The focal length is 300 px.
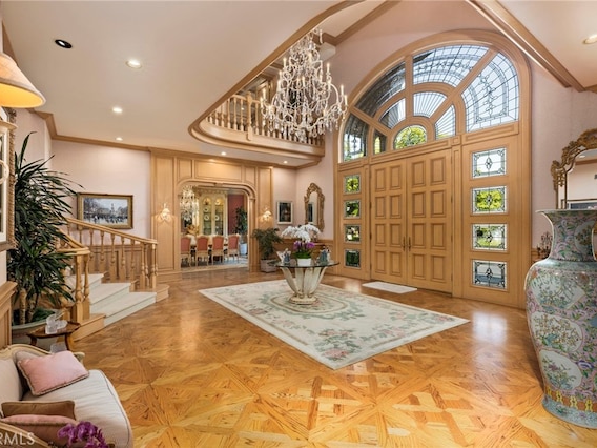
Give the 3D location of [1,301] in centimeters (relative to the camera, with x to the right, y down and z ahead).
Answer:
(-196, 51, 193)

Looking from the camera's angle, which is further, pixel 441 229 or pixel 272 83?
pixel 272 83

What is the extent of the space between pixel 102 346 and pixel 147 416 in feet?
5.37

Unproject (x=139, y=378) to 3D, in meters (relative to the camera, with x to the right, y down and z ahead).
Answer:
(-1.38, 1.33, 2.56)

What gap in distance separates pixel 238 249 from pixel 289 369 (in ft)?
27.6

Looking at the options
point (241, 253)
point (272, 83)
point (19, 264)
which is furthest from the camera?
point (241, 253)

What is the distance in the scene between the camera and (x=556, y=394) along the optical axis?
2.12m

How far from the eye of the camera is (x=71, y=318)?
3.59 metres

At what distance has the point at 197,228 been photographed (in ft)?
41.1

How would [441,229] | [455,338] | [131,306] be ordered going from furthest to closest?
[441,229]
[131,306]
[455,338]

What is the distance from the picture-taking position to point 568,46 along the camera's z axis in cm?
302

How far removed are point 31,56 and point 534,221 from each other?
270 inches

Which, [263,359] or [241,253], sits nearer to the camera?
[263,359]

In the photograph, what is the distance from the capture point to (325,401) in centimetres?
224

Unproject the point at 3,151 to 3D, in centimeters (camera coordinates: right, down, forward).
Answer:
(-202, -49, 200)

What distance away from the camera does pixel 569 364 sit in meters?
2.07

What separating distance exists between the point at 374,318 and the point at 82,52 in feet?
15.2

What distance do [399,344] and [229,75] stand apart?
3703mm

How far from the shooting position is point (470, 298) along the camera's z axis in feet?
17.7

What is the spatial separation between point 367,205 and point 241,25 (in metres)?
5.07

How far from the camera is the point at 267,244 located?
326 inches

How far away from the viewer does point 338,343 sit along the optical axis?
3.31 metres
